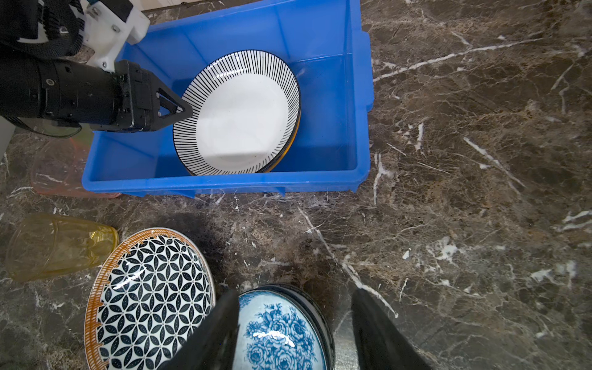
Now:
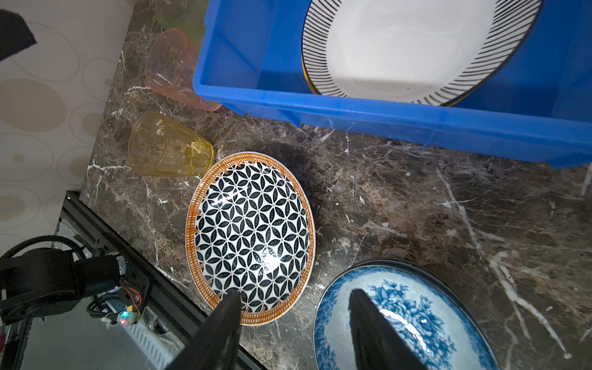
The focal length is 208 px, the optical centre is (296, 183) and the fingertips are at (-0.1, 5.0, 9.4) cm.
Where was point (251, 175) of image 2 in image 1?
[156, 249]
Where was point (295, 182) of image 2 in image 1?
[193, 245]
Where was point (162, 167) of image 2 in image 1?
[54, 265]
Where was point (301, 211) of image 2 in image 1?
[204, 269]
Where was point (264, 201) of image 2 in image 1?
[172, 270]
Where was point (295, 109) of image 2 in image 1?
[173, 188]
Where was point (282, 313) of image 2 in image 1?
out of view
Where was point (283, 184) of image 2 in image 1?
[186, 249]
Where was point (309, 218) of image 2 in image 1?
[208, 274]
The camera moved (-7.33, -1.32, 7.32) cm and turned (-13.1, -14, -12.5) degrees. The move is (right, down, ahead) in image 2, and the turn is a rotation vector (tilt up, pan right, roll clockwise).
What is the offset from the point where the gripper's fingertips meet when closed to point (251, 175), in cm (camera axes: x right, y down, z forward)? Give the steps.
Same point in image 1: (156, 249)
Lens distortion: small
Corrected for the turn = (156, 249) rotated by (13.1, 14, 12.5) degrees = (219, 173)
Disparity in x = 219 - 251 = -32 px
Pixels from centre = 219 - 296 = -77 px
Depth = (focal length * move right - pixels from centre * move ahead) / disparity = (208 * (-7.33) - (-77) * 7.32) / (-32) = (-1524.64 - (-563.64)) / (-32) = -961 / (-32) = 30.0 cm
Right of the camera: about -6.5 cm
Down from the camera: about -1.0 cm
From the fingertips = (right, down, depth) - fingertips = (-6.5, -1.0, 30.0) - (-0.1, 5.0, 9.4) = (-6.4, -6.0, 20.6) cm
Would closing now pinch that exact spot? no
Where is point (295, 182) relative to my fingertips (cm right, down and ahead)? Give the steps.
Same point in image 1: (193, 245)
Lens distortion: small
Corrected for the turn = (193, 245) rotated by (13.1, 14, 12.5) degrees = (248, 177)
Disparity in x = 248 - 295 = -47 px
Pixels from centre = 248 - 296 = -48 px
Depth = (focal length * move right - pixels from centre * move ahead) / disparity = (208 * (-7.33) - (-48) * 7.32) / (-47) = (-1524.64 - (-351.36)) / (-47) = -1173.28 / (-47) = 25.0 cm
Right of the camera = (x - centre x) * depth / focal length = (295 - 296) * 25.0 / 208 = -0.1 cm
Down from the camera = (y - centre y) * depth / focal length = (182 - 183) * 25.0 / 208 = -0.1 cm
From the fingertips = (right, down, depth) - fingertips = (-0.1, -0.1, 25.0) - (-0.1, 5.0, 9.4) = (0.0, -5.1, 15.6) cm
Would closing now pinch that exact spot? no
